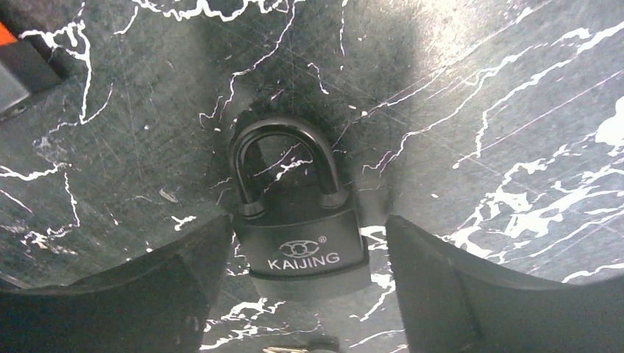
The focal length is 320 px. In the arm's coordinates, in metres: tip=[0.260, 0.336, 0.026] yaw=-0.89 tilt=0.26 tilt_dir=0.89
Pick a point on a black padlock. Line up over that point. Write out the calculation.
Black padlock: pixel (295, 227)
Where the gripper would land: (308, 220)
Offset right in the image ≈ -0.004 m
Offset up in the image ≈ 0.014 m, ignoring height (the point only appears below the landing spot because of the viewpoint)
Image right, in the arm's axes = (cos(yaw), sin(yaw)) = (cos(-0.89), sin(-0.89)) = (0.629, -0.777)
Image up, in the arm's axes = (-sin(yaw), cos(yaw)) = (0.777, 0.629)
Move = offset right × image right + offset up × image up = -0.004 × (0.629, -0.777) + 0.014 × (0.777, 0.629) = (0.008, 0.012) m
New position = tip + move = (0.260, 0.336) + (0.008, 0.012) = (0.268, 0.348) m
Distance to move = √(0.008² + 0.012²) = 0.014 m
Lined up before moving (within 0.02 m)? 0.014 < 0.02, so yes
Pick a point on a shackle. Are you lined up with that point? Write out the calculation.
Shackle: pixel (282, 125)
Where the gripper would land: (308, 220)
Offset right in the image ≈ -0.010 m
Offset up in the image ≈ 0.052 m
Image right, in the arm's axes = (cos(yaw), sin(yaw)) = (cos(-0.89), sin(-0.89)) = (0.629, -0.777)
Image up, in the arm's axes = (-sin(yaw), cos(yaw)) = (0.777, 0.629)
Move = offset right × image right + offset up × image up = -0.010 × (0.629, -0.777) + 0.052 × (0.777, 0.629) = (0.034, 0.040) m
New position = tip + move = (0.260, 0.336) + (0.034, 0.040) = (0.294, 0.376) m
Distance to move = √(0.034² + 0.040²) = 0.052 m
Lined up (within 0.02 m)? 0.052 ≥ 0.02, so no
